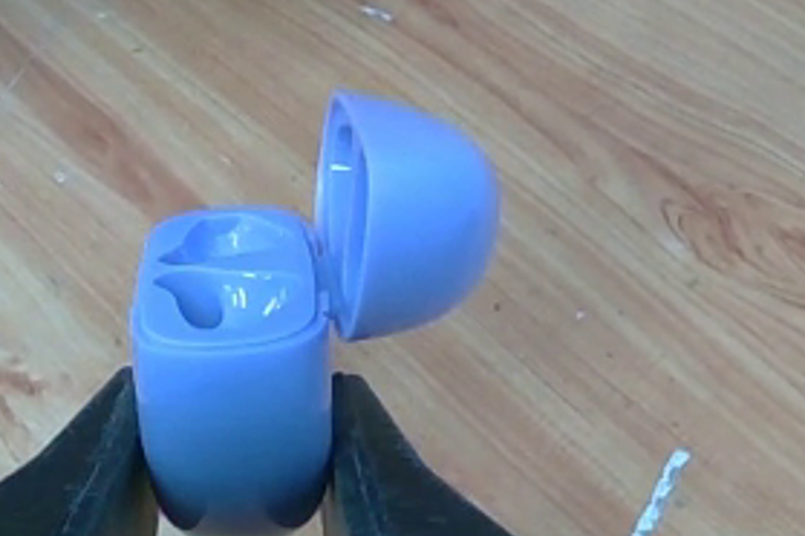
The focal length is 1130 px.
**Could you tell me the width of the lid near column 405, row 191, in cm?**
2.0 cm

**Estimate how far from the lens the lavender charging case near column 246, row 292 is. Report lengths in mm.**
116 mm

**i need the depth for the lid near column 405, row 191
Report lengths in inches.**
4.3 in

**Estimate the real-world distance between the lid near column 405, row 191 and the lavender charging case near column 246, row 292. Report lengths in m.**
0.020 m

